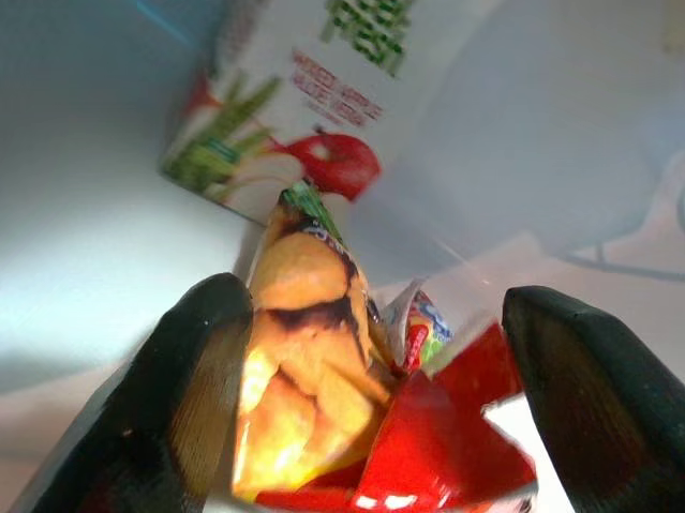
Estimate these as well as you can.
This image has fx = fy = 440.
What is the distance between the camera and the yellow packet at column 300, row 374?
Approx. 9.7 centimetres.
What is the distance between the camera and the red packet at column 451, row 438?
Approx. 9.7 centimetres.
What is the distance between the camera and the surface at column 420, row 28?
Approx. 14.0 centimetres.
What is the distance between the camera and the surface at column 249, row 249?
Approx. 16.7 centimetres.
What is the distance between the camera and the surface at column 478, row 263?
Approx. 30.5 centimetres.
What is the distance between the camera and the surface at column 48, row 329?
Approx. 10.9 centimetres.
